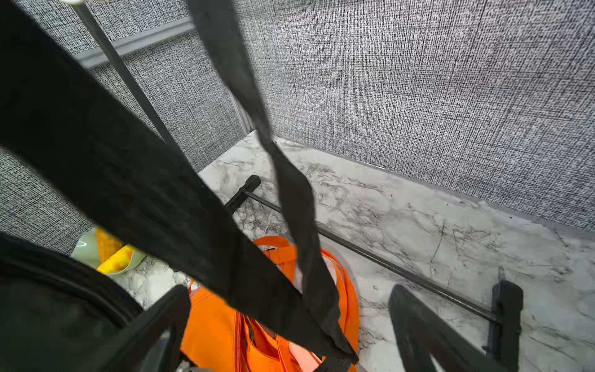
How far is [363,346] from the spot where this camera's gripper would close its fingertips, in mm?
334

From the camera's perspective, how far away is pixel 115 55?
328 millimetres

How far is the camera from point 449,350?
0.212 ft

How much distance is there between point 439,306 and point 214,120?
0.85 meters

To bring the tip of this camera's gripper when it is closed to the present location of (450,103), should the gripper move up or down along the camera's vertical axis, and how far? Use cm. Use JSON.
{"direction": "up", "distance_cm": 19.9}

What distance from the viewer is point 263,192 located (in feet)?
2.08

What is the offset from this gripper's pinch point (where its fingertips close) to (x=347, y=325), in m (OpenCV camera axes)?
(0.093, 0.170, 0.245)

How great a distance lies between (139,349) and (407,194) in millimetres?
566

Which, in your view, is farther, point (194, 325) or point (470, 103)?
point (470, 103)

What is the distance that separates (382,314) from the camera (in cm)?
36.0

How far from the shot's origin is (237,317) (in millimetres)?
358

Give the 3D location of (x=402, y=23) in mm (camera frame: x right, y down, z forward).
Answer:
(217, -282, 399)

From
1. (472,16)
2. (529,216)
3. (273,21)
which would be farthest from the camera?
(273,21)

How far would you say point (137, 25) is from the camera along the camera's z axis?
1.890 ft

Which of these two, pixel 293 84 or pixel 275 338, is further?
pixel 293 84

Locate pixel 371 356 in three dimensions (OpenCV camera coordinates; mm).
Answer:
(128, 256, 325)

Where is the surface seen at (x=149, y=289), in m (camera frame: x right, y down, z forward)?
(-0.328, 0.238, 0.486)

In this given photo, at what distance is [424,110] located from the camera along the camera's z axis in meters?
0.47

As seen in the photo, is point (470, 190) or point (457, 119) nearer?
point (457, 119)

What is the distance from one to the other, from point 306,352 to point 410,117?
49.7 cm

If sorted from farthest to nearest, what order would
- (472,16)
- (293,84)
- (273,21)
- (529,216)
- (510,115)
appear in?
1. (293,84)
2. (273,21)
3. (529,216)
4. (510,115)
5. (472,16)

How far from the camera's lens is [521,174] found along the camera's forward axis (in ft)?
1.36

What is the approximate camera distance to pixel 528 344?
0.979 feet

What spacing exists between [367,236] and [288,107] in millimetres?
478

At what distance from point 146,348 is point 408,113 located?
571 millimetres

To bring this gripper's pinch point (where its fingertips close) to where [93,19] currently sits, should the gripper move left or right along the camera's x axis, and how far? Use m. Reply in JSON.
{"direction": "left", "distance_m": 0.286}

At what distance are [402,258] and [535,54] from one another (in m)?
0.37
